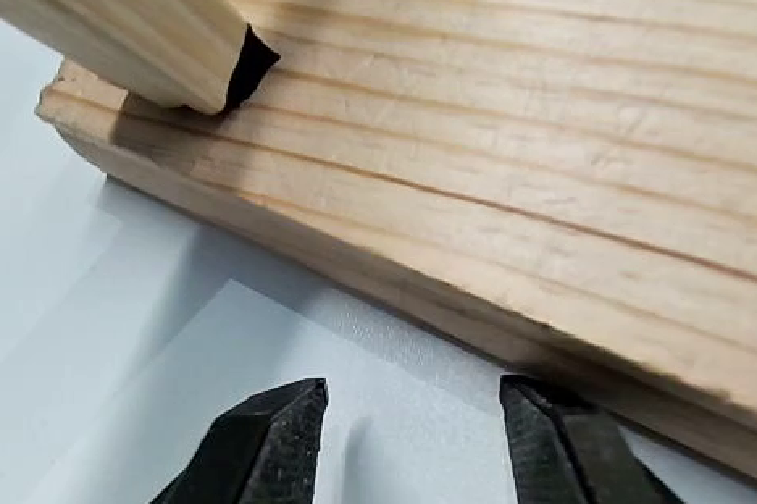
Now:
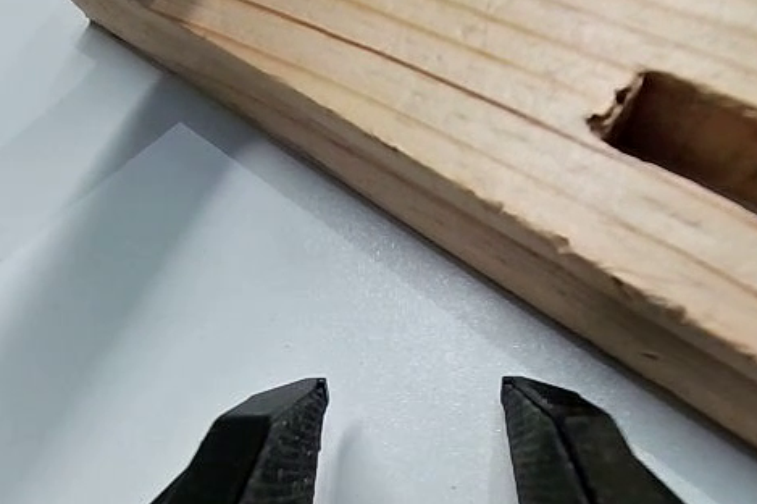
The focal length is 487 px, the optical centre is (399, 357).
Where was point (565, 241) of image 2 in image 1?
moved
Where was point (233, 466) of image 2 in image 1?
on the gripper
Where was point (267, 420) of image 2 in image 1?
on the gripper
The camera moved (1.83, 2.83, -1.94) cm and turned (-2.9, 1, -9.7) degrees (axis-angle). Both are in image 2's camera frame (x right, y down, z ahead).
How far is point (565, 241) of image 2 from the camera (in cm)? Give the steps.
In image 1: it moved, so can't triangulate
Depth by eye ≈ 8.4 cm
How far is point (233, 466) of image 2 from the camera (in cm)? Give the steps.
In image 1: it moves with the camera, so can't triangulate
Depth by eye ≈ 6.5 cm
